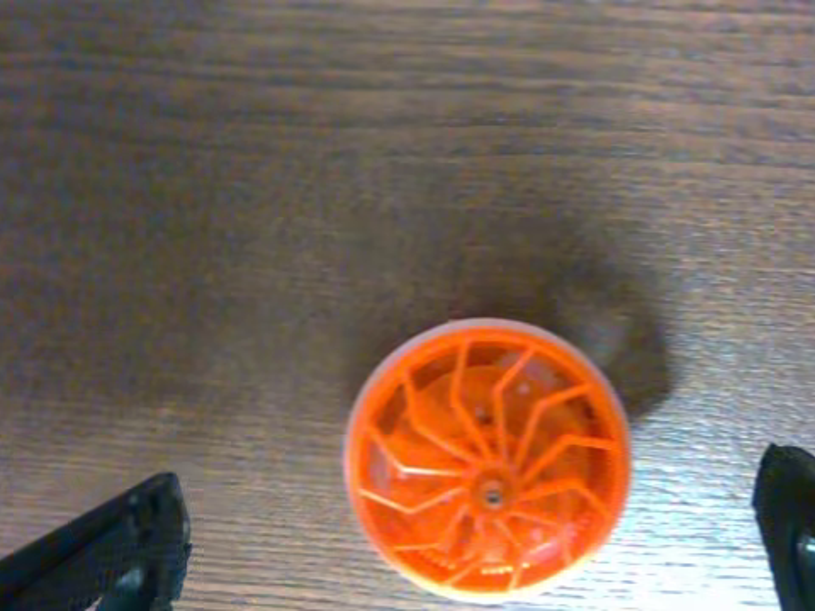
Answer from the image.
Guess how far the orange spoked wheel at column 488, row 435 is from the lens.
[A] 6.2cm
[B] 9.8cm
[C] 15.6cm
B
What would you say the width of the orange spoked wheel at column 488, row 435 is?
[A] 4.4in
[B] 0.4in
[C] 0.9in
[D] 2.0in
D
